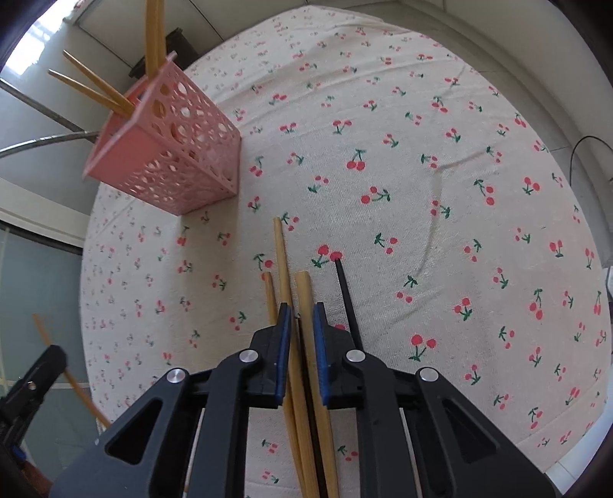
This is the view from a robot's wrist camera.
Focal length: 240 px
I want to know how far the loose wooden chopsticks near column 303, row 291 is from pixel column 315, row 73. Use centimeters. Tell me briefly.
Roughly 19.5 centimeters in a straight line.

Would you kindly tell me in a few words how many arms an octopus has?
It has eight arms.

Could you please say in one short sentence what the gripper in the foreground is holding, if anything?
The gripper isn't clearly holding anything; its jaws are open above some chopsticks.

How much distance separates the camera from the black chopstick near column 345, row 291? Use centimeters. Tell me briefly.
Somewhere near 12.9 centimeters.

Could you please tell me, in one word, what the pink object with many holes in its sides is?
Basket

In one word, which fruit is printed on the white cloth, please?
Cherries

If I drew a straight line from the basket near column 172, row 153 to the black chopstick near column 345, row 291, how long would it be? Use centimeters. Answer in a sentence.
My estimate is 12.7 centimeters.

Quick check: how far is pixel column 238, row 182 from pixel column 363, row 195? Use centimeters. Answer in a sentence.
The distance is about 9.7 centimeters.

